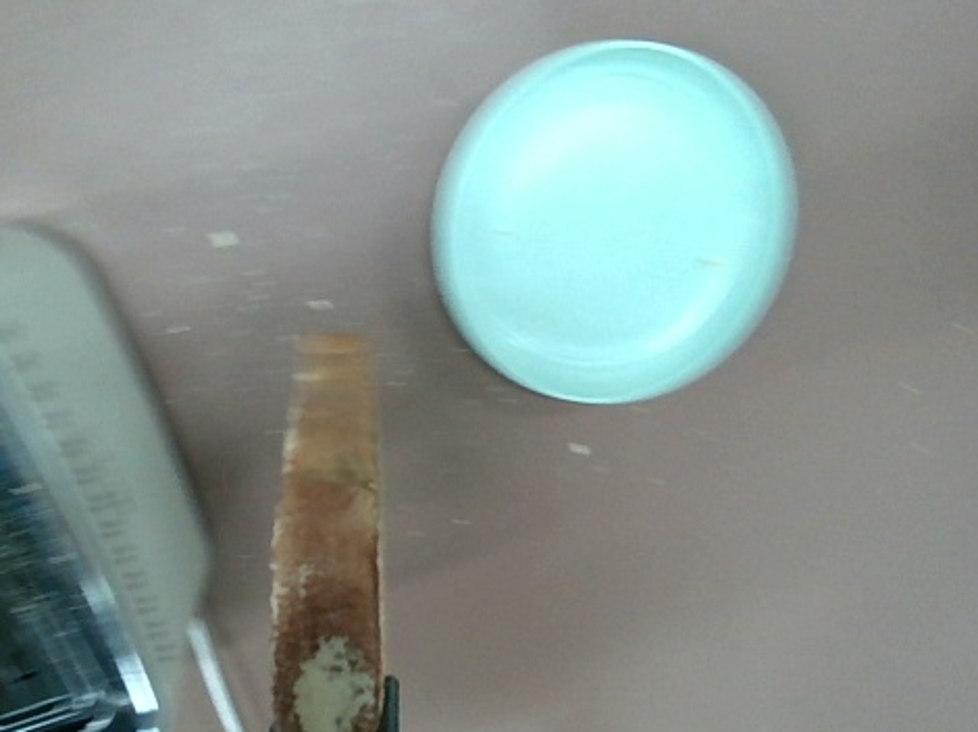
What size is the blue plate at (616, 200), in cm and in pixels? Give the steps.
Physical size ≈ 20.0 cm
Opposite edges: (614, 42), (614, 402)
Apparent size = 402 − 42 = 360 px
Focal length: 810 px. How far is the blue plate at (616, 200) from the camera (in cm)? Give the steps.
Distance from the camera = focal length × physical size / apparent size = 810 × 20.0 / 360 = 45.0 cm
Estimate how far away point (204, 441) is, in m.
0.49
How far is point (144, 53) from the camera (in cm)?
42.1
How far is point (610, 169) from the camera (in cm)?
45.6
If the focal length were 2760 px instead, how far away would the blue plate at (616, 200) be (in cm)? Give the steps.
Distance from the camera = focal length × physical size / apparent size = 2760 × 20.0 / 360 = 153.3 cm
